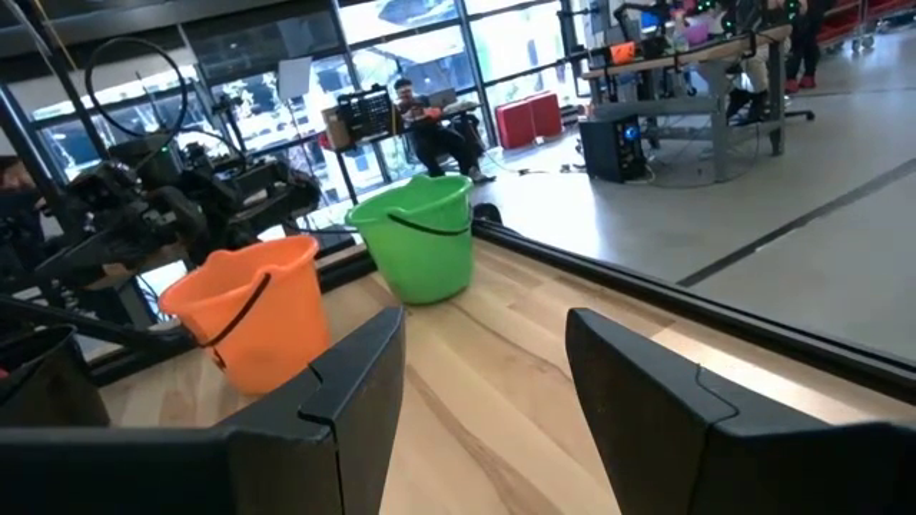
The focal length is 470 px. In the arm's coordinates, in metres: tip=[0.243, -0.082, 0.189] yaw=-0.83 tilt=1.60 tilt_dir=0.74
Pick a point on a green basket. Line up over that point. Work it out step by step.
Green basket: at (421, 258)
Spot straight below the gripper: below the image
Offset right in the image ≈ -0.083 m
Offset up in the image ≈ 0.427 m
Image right, in the arm's axes = (cos(yaw), sin(yaw)) = (cos(-0.83), sin(-0.83)) = (0.675, -0.738)
Image up, in the arm's axes = (-sin(yaw), cos(yaw)) = (0.738, 0.675)
Move = offset right × image right + offset up × image up = -0.083 × (0.675, -0.738) + 0.427 × (0.738, 0.675) = (0.259, 0.349) m
Target = tip + move = (0.243, -0.082) + (0.259, 0.349) = (0.502, 0.267) m
Distance to move = √(0.259² + 0.349²) = 0.435 m
Lined up already (within 0.02 m)? 0.435 ≥ 0.02, so no
